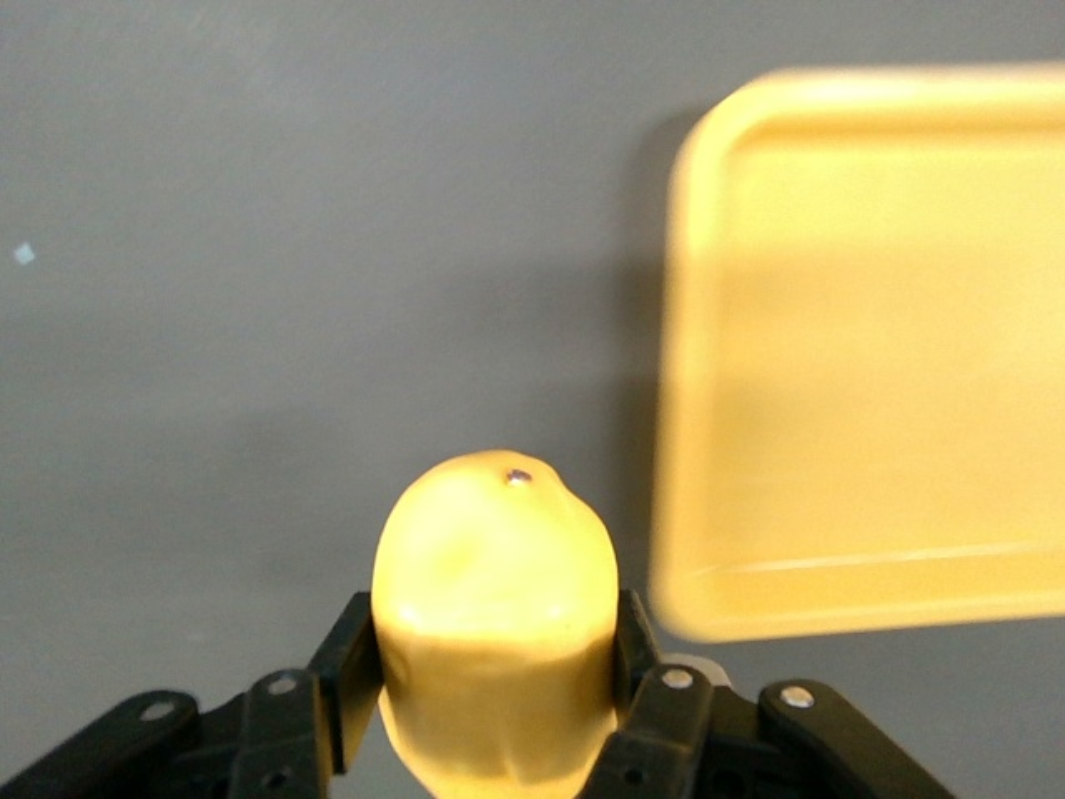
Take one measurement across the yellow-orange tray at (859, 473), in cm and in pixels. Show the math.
Real span: about 26.4 cm
Edges: (857, 72), (857, 628)
Apparent span = 628 - 72 = 556 px
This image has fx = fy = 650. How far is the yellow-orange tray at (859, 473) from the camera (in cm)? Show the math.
Distance = focal length * real span / apparent span = 650 * 26.4 / 556 = 30.9 cm
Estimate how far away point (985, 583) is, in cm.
35.1
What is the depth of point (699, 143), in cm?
24.6
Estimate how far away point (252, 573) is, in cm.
33.1
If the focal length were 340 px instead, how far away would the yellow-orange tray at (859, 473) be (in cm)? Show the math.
Distance = focal length * real span / apparent span = 340 * 26.4 / 556 = 16.1 cm
